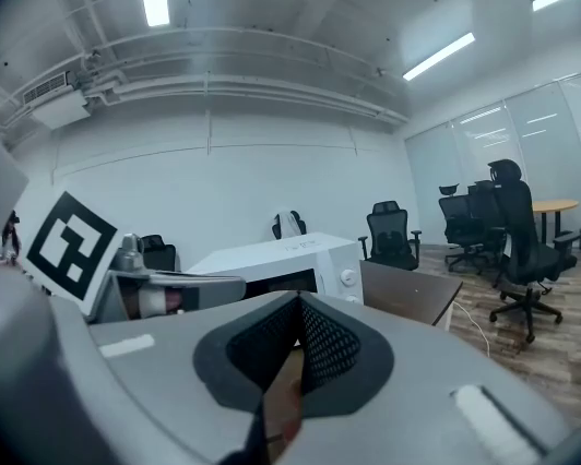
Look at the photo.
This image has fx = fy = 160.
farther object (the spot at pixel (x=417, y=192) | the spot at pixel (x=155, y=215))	The spot at pixel (x=417, y=192).
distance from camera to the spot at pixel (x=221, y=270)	0.37 meters.
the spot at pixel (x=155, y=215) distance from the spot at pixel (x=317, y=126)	2.71 meters.
